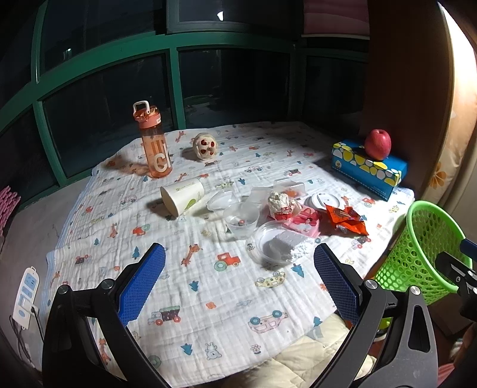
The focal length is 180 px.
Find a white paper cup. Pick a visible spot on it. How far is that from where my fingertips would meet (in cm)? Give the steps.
Where the fingertips would meet: at (239, 240), depth ≈ 13.1 cm
White paper cup: at (179, 195), depth ≈ 36.9 cm
Ahead = object depth - fingertip depth = 36.9 - 13.1 = 23.8 cm
Right of the fingertips ≈ -12.6 cm
Down from the fingertips ≈ -2.9 cm
Total distance = √(ahead² + right² + down²) = √(23.8² + (-12.6)² + (-2.9)²) = 27.1 cm
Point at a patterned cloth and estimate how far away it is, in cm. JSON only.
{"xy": [206, 323], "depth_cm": 20.8}
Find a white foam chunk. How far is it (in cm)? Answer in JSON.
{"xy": [289, 245], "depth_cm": 26.7}
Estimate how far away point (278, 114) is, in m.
0.90
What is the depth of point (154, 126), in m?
0.44
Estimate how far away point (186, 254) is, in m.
0.31
